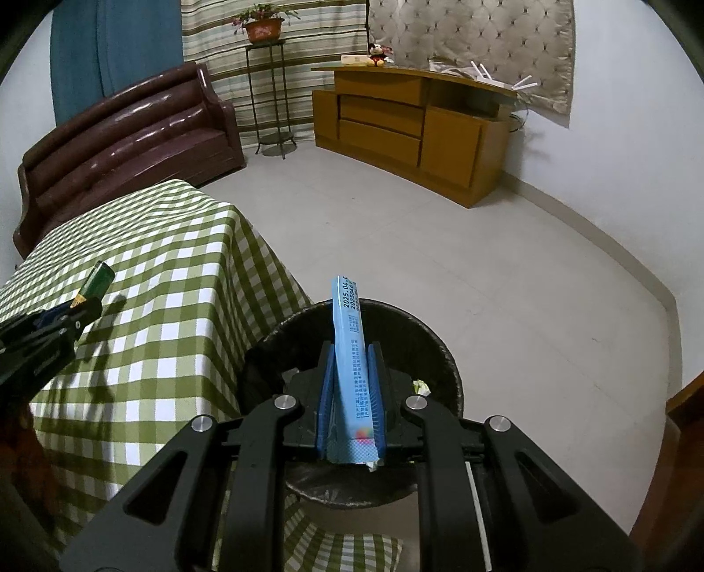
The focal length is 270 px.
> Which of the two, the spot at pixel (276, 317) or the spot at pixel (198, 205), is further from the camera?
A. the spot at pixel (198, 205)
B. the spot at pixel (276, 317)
B
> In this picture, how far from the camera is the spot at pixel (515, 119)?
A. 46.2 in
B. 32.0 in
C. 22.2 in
A
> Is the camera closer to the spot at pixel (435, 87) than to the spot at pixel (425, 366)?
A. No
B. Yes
A
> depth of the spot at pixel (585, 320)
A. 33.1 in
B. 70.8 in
A
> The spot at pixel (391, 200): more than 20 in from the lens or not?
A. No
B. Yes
B
